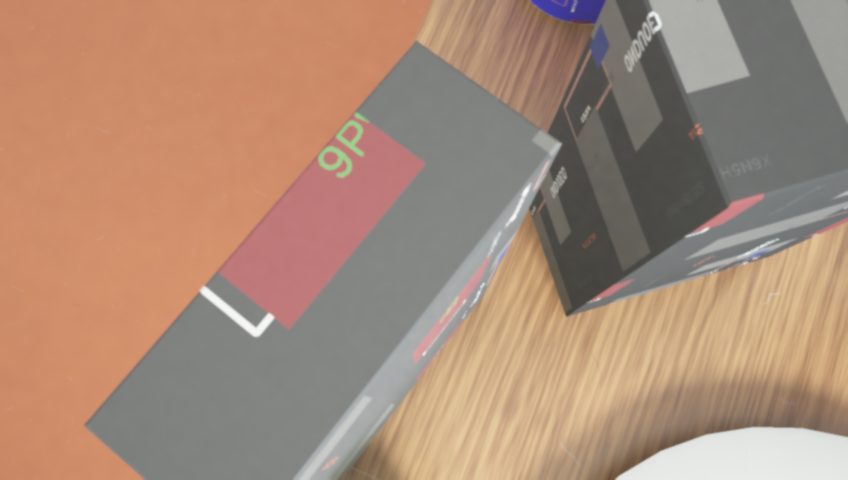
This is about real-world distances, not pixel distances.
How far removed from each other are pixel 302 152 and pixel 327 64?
179mm

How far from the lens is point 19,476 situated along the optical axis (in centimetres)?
116.4

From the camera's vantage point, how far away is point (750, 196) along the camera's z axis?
0.492ft

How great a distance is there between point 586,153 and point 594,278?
5.3cm

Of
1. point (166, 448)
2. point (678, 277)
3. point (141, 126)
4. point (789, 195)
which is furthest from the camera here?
point (141, 126)

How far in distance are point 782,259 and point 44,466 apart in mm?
1204

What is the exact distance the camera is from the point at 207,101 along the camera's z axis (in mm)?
1319

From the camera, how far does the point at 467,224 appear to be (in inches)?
5.38

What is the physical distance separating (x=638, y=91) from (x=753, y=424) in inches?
7.83

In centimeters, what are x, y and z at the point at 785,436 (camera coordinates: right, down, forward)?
(14.9, 8.1, 29.4)

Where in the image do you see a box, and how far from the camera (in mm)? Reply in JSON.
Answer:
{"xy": [337, 289], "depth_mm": 134}

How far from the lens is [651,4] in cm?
16.1

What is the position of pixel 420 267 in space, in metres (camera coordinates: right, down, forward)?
(-0.001, 0.005, 0.135)

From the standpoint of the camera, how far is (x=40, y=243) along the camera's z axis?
1256mm

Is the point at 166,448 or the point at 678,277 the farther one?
the point at 678,277

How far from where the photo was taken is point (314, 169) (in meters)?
0.139

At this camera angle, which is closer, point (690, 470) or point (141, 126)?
point (690, 470)

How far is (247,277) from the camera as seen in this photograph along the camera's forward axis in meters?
0.134
